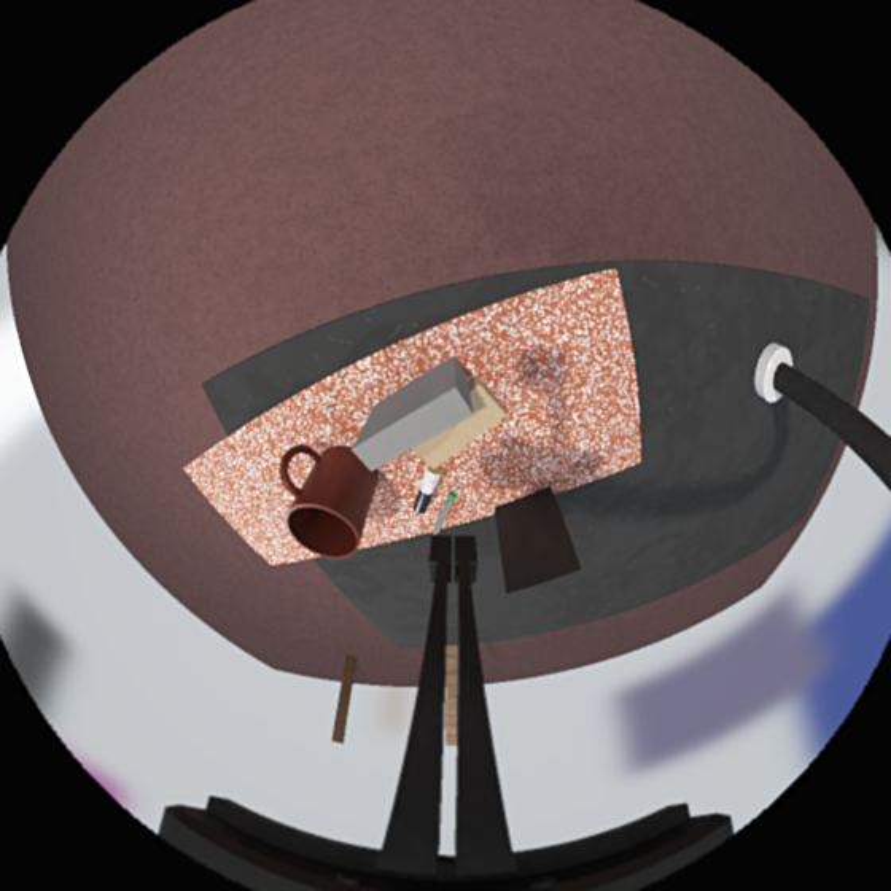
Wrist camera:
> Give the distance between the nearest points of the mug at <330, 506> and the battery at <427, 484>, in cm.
5cm
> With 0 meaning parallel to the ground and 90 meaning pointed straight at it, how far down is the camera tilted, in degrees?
58 degrees
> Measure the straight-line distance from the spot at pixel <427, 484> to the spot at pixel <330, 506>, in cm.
12cm
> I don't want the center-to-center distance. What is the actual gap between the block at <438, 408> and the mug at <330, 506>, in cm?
5cm
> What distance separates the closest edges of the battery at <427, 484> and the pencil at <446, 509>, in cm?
2cm
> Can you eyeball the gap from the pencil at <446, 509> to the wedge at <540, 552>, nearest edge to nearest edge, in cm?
5cm
